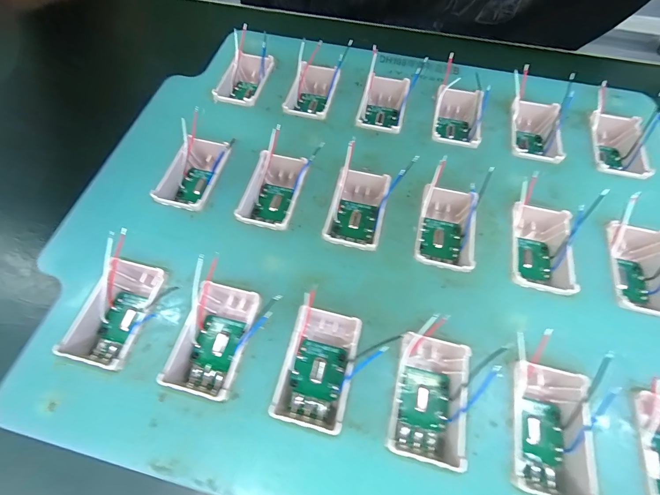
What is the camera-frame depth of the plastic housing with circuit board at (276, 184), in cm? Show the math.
Opposite edges: (285, 155), (258, 226)
Real size parallel to the image plane ~ 3.0 cm
Size in the image = sqrt((285 - 258)**2 + (226 - 155)**2) = 76 px
Focal length ~ 300 px
Depth = focal length * real size / size in the image = 300 * 3.0 / 76 = 11.8 cm
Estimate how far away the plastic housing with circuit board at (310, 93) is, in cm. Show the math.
Opposite edges: (320, 65), (302, 117)
Real size parallel to the image plane ~ 2.5 cm
Size in the image = sqrt((320 - 302)**2 + (117 - 65)**2) = 55 px
Depth = focal length * real size / size in the image = 300 * 2.5 / 55 = 13.6 cm
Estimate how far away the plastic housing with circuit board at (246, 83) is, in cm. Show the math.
Opposite edges: (213, 99), (273, 57)
Real size parallel to the image plane ~ 3.5 cm
Size in the image = sqrt((273 - 213)**2 + (99 - 57)**2) = 73 px
Depth = focal length * real size / size in the image = 300 * 3.5 / 73 = 14.4 cm
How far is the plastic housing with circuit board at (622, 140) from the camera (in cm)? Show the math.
Opposite edges: (622, 116), (622, 176)
Real size parallel to the image plane ~ 2.5 cm
Size in the image = 176 - 116 = 60 px
Depth = focal length * real size / size in the image = 300 * 2.5 / 60 = 12.5 cm
